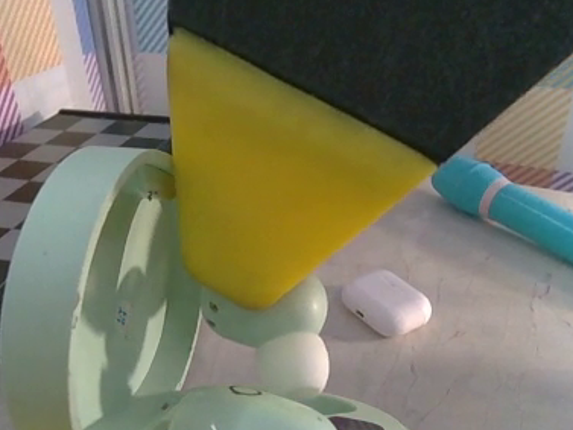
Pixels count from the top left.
Between point (190, 66) and the teal stick near (564, 233), how much farther out is the latter? Answer: Estimated 39.9 cm.
Between the small white bud near (386, 303) and point (140, 131), how much farther out is the latter? Answer: Estimated 23.9 cm.
Between point (429, 25) and point (47, 76), how much farther out is the latter? Answer: Estimated 65.7 cm.
Between point (237, 64) and point (271, 373), how much farther out is the latter? Answer: Estimated 2.3 cm.
